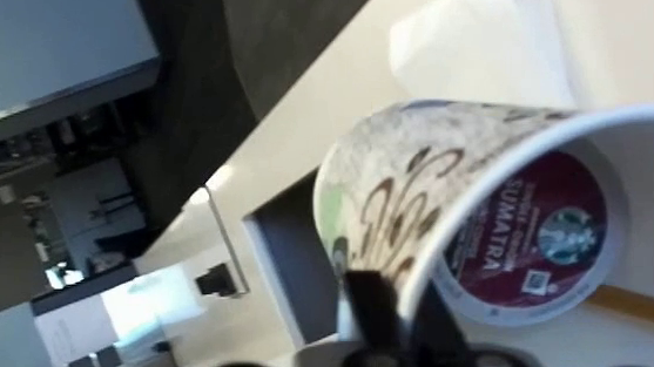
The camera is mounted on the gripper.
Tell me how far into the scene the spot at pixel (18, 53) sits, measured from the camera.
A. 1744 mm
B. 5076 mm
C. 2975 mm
B
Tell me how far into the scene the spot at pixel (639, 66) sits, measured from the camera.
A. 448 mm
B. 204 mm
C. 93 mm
A
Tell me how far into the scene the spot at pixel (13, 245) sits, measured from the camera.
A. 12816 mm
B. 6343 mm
B
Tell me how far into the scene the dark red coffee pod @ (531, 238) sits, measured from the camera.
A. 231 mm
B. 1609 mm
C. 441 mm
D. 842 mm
A
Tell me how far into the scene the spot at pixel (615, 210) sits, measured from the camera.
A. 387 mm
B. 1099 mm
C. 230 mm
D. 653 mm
C
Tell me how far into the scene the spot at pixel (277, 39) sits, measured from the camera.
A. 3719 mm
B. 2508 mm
A
